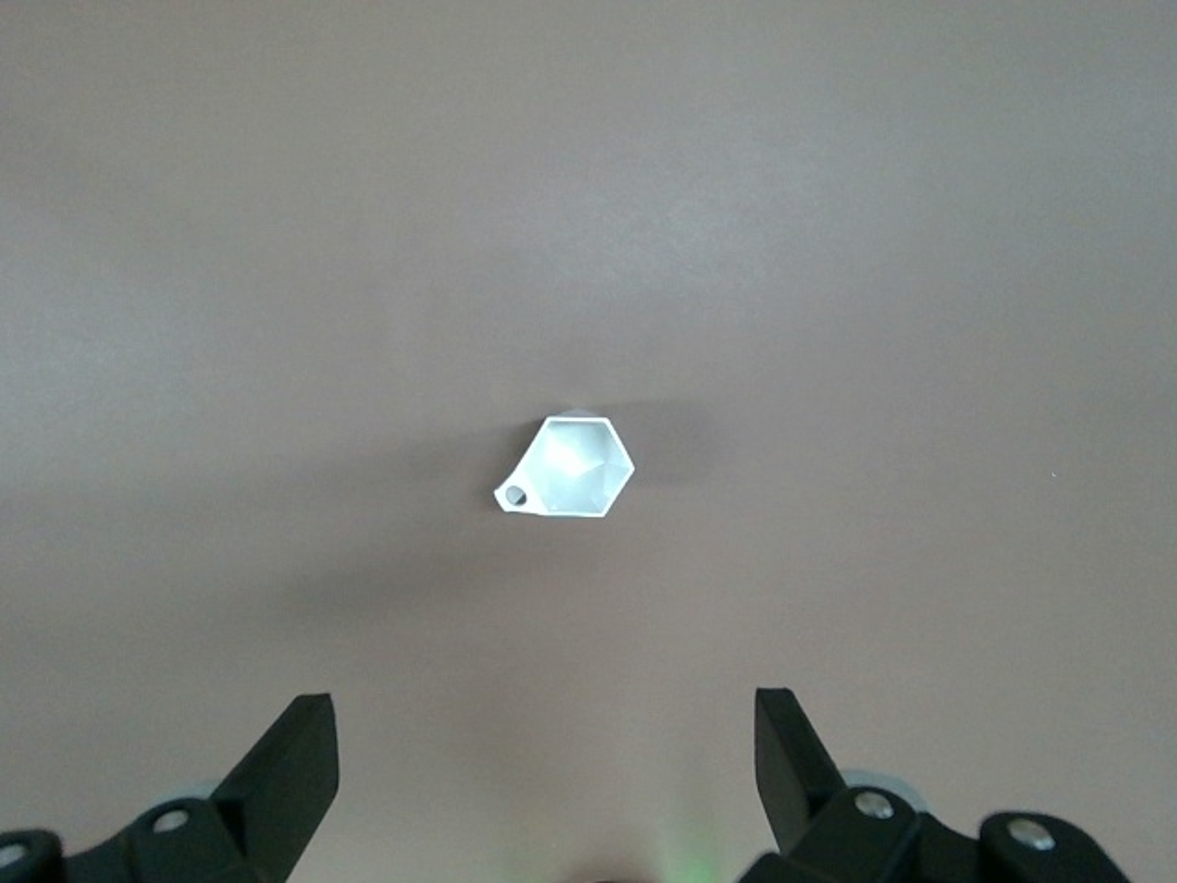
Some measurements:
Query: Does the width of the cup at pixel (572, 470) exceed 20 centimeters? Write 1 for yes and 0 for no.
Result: 0
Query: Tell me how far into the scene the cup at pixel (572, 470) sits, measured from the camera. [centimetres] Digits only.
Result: 58.4
